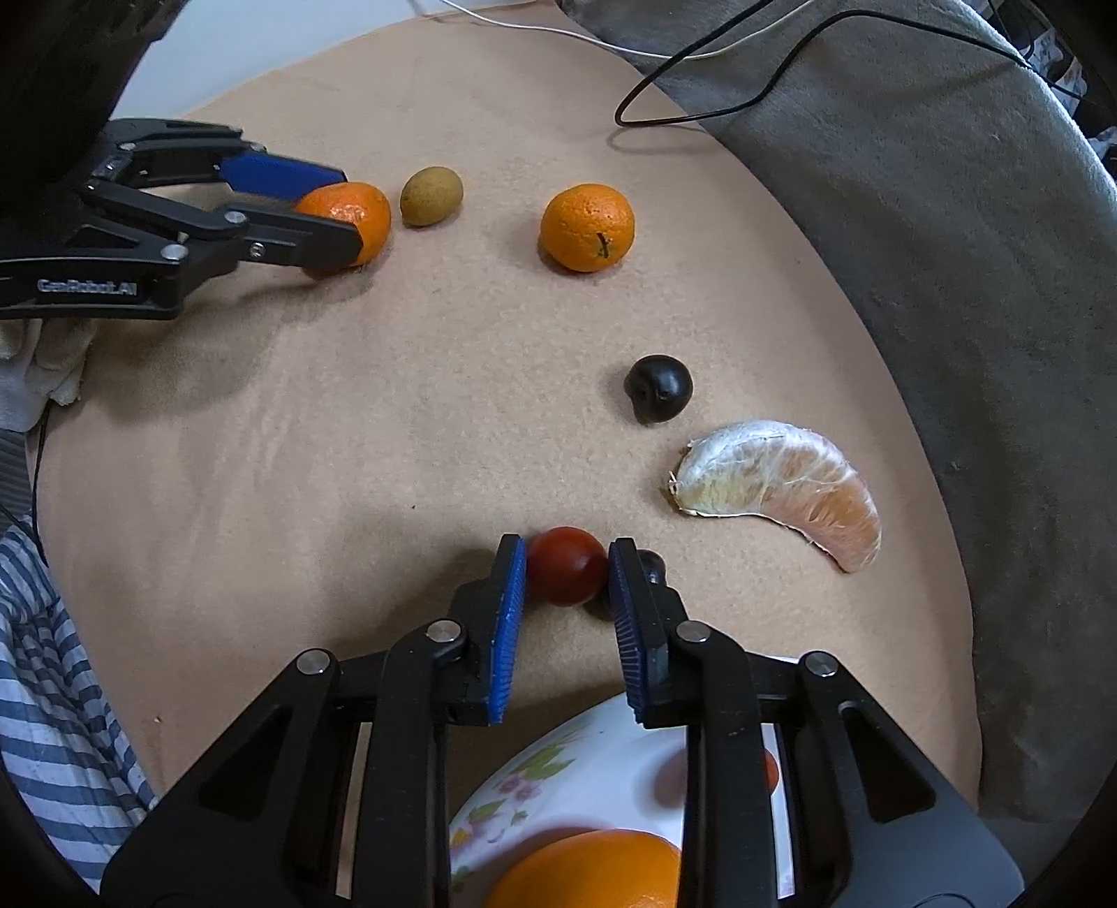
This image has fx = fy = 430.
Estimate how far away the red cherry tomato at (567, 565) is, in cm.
13.1
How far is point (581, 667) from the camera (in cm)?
12.9
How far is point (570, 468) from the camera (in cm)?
14.5
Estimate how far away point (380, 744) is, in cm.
4.7
